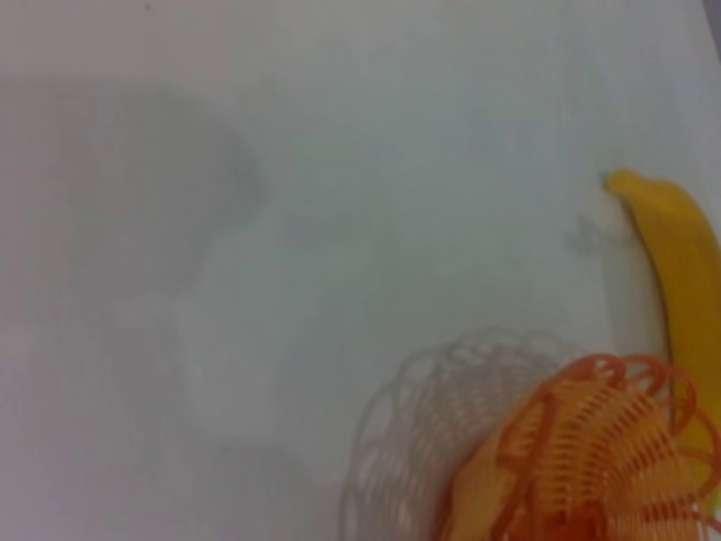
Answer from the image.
- Depth check: which is nearer the camera, pixel (637, 344) or pixel (18, 150)? Answer in a sentence.
- Pixel (18, 150) is the nearer one.
- So how far away from us is pixel (25, 321) in this picture? Answer in a sentence.
- It's 14.3 cm away.
- Given 40 cm, is pixel (148, 347) nearer the camera than that? Yes or no?
- Yes.
- what depth is pixel (34, 457) at
Answer in a sentence.
- It's 13.8 cm away.
- What distance separates pixel (59, 325) from pixel (25, 321)? Answer in a sentence.
- They're about 0.7 cm apart.
- Depth-wise, how much farther is pixel (513, 23) than pixel (59, 325)? Answer in a sentence.
- It's 20.5 cm deeper.
